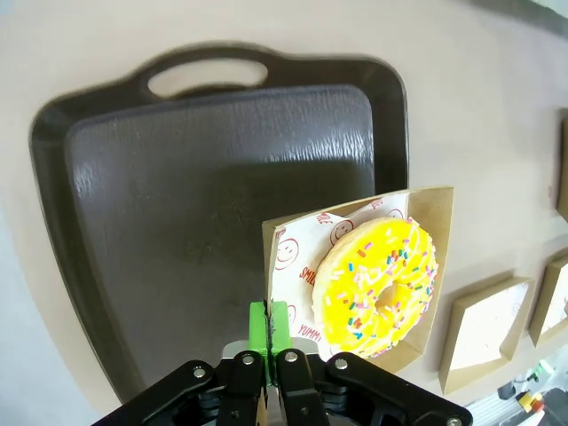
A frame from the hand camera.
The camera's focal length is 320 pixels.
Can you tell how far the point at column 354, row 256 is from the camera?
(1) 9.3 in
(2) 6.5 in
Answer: 2
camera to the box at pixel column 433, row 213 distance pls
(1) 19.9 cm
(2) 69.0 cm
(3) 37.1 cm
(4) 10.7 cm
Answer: 1
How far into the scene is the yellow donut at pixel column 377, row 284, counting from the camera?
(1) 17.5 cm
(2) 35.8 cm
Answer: 1
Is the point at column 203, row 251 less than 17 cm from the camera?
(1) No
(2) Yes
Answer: 1
